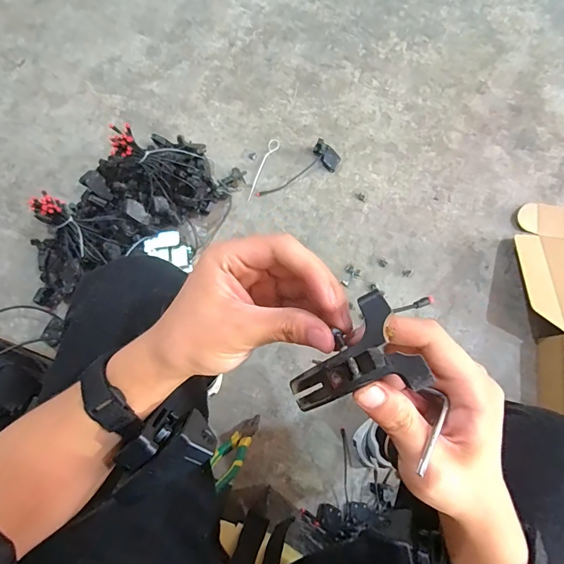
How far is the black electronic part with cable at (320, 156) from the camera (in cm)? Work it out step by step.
Edge pixels: (256, 196), (322, 139)
Real size: about 21.6 cm
Size in the image = sqrt((322 - 256)^2 + (196 - 139)^2) = 87 px
Focal length: about 370 px
Depth = focal length * real size / size in the image = 370 * 21.6 / 87 = 91.9 cm
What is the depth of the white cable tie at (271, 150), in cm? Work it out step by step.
Edge pixels: (277, 140), (247, 200)
Real size: about 17.0 cm
Size in the image = sqrt((277 - 247)^2 + (200 - 140)^2) = 67 px
Depth = focal length * real size / size in the image = 370 * 17.0 / 67 = 93.9 cm
